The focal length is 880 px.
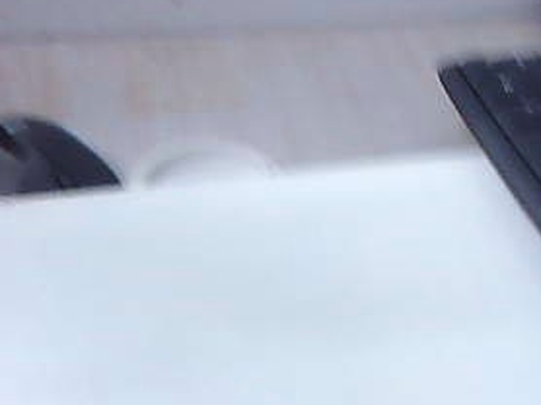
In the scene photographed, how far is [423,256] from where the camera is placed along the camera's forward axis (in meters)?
0.382

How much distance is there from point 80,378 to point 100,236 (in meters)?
0.081

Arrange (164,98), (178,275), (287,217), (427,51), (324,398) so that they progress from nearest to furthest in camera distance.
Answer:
(324,398), (178,275), (287,217), (164,98), (427,51)

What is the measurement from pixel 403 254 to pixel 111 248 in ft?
0.410

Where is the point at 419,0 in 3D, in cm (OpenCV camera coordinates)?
(11.4, -15.4, 67.8)

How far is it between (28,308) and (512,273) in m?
0.199

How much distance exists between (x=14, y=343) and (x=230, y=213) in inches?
4.38

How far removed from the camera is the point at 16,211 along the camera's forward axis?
40.5 centimetres

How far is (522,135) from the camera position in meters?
0.421

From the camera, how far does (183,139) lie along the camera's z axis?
55.7 cm

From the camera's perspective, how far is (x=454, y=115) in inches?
22.90

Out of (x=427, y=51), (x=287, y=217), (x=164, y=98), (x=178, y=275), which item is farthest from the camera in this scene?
(x=427, y=51)

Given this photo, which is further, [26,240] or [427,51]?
[427,51]

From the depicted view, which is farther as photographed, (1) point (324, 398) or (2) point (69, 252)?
(2) point (69, 252)

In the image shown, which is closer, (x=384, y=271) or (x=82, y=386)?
(x=82, y=386)

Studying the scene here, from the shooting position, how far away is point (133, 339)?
13.46 inches

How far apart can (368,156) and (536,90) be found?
12.0 cm

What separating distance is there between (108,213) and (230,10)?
0.974 feet

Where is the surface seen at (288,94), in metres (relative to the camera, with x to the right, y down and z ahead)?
(0.013, -0.073, 0.602)

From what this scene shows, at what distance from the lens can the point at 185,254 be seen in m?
0.382

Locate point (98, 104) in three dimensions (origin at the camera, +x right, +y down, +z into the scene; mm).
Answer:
(-109, -62, 587)

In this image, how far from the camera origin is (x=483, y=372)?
327mm

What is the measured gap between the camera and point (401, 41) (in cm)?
66.6
